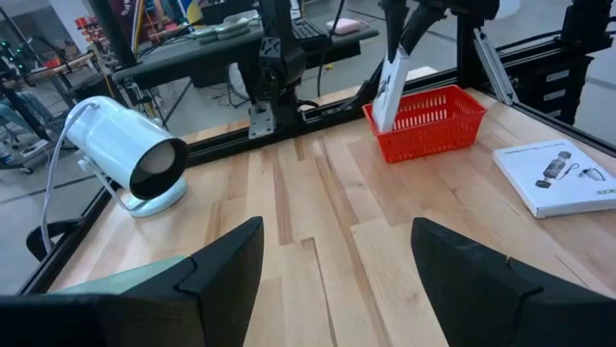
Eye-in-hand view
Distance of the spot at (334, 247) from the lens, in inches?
15.4 inches.
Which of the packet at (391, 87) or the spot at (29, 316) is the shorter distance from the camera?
The spot at (29, 316).
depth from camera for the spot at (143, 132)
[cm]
51.3 centimetres.
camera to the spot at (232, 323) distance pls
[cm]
7.6 centimetres.
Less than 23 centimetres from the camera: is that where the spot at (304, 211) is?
No.
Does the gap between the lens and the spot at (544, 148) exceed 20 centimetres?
Yes.
